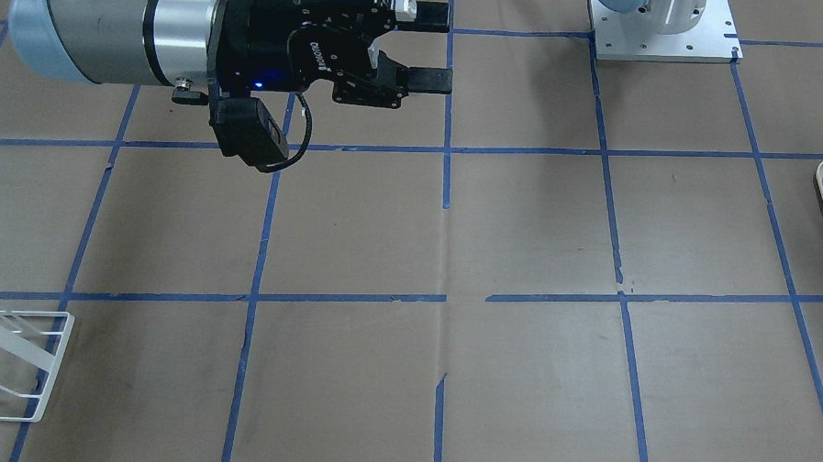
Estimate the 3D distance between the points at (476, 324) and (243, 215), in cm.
36.6
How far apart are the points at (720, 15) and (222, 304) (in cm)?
92.8
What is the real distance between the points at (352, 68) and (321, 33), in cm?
4.9
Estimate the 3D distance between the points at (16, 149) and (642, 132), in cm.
93.7
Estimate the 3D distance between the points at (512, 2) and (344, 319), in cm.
63.2
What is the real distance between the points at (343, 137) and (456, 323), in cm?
34.4
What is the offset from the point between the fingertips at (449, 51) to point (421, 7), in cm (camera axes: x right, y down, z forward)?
-1.6, -1.8, -5.4
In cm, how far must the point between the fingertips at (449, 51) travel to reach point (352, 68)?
7.9
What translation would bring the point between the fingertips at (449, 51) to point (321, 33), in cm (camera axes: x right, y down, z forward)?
-9.1, -0.4, -3.9
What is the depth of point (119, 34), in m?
0.465
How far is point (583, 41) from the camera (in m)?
1.091
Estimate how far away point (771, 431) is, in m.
0.785
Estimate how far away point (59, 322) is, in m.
0.808
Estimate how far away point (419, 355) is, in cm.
81.3
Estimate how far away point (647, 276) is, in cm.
88.0
